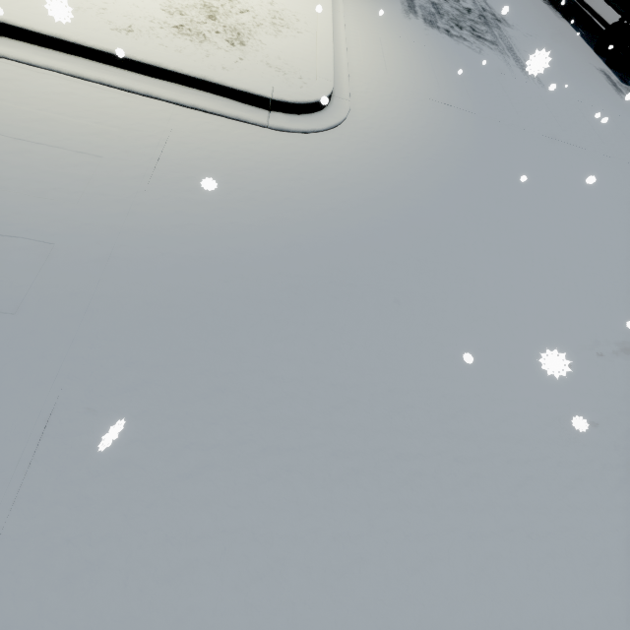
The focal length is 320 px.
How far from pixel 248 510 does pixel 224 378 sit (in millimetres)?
1112

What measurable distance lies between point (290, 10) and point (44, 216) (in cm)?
700

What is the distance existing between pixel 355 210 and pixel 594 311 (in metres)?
4.06

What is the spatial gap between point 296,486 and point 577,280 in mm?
5546

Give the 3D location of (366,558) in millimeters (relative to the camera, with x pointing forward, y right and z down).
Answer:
(2566, 421, 1985)

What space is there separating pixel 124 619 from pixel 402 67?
10.2 meters

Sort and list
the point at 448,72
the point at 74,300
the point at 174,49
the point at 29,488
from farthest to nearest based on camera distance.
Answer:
1. the point at 448,72
2. the point at 174,49
3. the point at 74,300
4. the point at 29,488

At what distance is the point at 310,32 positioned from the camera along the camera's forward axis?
258 inches

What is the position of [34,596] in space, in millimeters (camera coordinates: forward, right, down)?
(2014, -1790, 1797)

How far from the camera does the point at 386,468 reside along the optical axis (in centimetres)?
296

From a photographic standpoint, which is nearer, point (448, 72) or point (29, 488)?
point (29, 488)

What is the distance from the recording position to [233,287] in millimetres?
3455

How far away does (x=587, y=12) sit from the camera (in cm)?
1766

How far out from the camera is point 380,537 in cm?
266

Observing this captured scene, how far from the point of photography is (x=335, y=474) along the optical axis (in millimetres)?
2809

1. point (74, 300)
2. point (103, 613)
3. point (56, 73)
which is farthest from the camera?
point (56, 73)

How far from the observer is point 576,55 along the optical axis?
494 inches

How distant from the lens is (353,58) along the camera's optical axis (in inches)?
280

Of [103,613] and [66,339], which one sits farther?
[66,339]

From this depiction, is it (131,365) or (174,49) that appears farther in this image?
(174,49)

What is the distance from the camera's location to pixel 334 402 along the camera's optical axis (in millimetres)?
3135

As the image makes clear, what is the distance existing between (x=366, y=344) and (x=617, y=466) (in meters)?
3.22

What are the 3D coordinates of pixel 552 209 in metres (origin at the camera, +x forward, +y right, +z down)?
(6.12, 4.62, -2.06)
